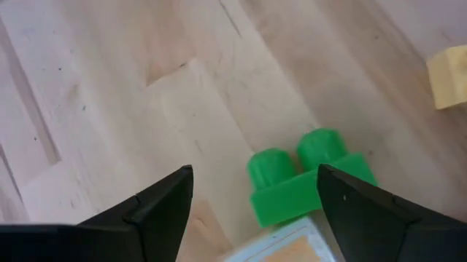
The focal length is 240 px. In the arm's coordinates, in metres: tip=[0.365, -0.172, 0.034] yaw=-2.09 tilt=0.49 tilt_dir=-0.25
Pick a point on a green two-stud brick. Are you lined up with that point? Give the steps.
Green two-stud brick: at (306, 178)
Spot straight below the gripper: (259, 172)
Gap right in the picture ≈ 0.025 m
Gap up in the picture ≈ -0.003 m
Picture right, in the arm's axes = (cos(yaw), sin(yaw)) = (cos(-2.09), sin(-2.09)) = (-0.496, -0.868)
Picture up, in the arm's axes = (-sin(yaw), cos(yaw)) = (0.868, -0.496)
Move = gap right × picture right + gap up × picture up = 0.025 × (-0.496, -0.868) + (-0.003) × (0.868, -0.496) = (-0.015, -0.020) m
Target = tip + move = (0.365, -0.172) + (-0.015, -0.020) = (0.350, -0.192) m
Distance to move = √((-0.015)² + (-0.020)²) = 0.025 m
Lined up (within 0.02 m)? 0.025 ≥ 0.02, so no
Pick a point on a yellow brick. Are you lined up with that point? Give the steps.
Yellow brick: at (449, 65)
Spot straight below the gripper: (259, 172)
Gap right in the picture ≈ 0.106 m
Gap up in the picture ≈ 0.058 m
Picture right, in the arm's axes = (cos(yaw), sin(yaw)) = (cos(-2.09), sin(-2.09)) = (-0.496, -0.868)
Picture up, in the arm's axes = (-sin(yaw), cos(yaw)) = (0.868, -0.496)
Move = gap right × picture right + gap up × picture up = 0.106 × (-0.496, -0.868) + 0.058 × (0.868, -0.496) = (-0.002, -0.121) m
Target = tip + move = (0.365, -0.172) + (-0.002, -0.121) = (0.363, -0.293) m
Distance to move = √((-0.002)² + (-0.121)²) = 0.121 m
Lined up (within 0.02 m)? 0.121 ≥ 0.02, so no
